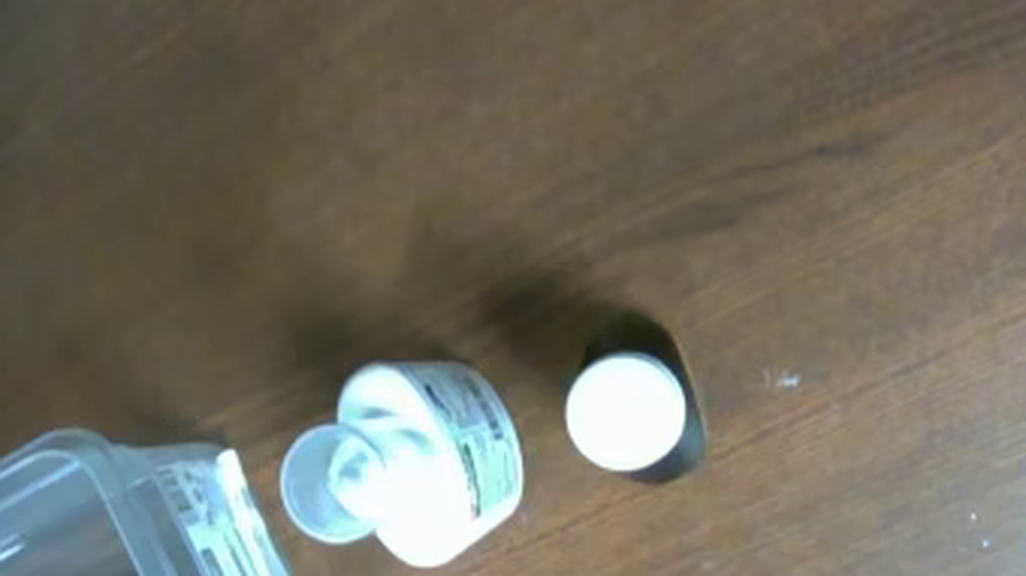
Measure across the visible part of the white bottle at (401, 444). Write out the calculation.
Real size: about 5.5 cm
Edges: (401, 366), (401, 556)
Size in the image = 556 - 366 = 190 px
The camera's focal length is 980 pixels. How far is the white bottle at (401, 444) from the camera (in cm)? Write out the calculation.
Depth = focal length * real size / size in the image = 980 * 5.5 / 190 = 28.4 cm
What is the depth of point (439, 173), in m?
0.375
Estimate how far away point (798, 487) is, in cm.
34.9
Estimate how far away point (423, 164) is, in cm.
37.6
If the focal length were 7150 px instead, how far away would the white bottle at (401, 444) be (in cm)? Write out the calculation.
Depth = focal length * real size / size in the image = 7150 * 5.5 / 190 = 207.0 cm
